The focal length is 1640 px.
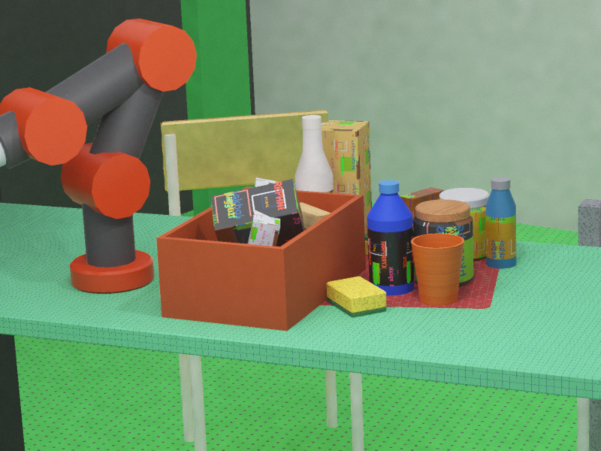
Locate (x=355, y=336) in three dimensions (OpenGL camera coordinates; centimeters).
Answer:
(7.6, -15.3, -226.7)

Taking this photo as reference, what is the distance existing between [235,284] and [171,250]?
108mm

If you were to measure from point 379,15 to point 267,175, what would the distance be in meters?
2.279

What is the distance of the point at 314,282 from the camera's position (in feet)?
7.793

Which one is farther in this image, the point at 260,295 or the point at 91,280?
the point at 91,280

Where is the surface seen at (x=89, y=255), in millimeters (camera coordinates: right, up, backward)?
(-325, -46, -2520)

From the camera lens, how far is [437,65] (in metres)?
6.176

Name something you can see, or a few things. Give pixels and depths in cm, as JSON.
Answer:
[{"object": "bottle", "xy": [500, 225], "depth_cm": 251.6}, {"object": "sponge", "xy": [356, 297], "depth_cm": 233.7}]

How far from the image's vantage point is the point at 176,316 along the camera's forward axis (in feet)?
7.767

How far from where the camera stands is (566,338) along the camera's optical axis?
222.4cm

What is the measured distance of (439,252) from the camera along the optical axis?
234.3 cm

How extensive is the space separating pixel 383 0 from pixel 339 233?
3907mm

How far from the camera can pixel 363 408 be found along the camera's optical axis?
4.451 meters

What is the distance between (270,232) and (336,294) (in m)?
0.137

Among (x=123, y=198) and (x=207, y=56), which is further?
(x=207, y=56)

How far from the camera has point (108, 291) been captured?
2.491m

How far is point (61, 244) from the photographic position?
108.91 inches

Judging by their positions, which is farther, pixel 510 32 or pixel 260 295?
pixel 510 32
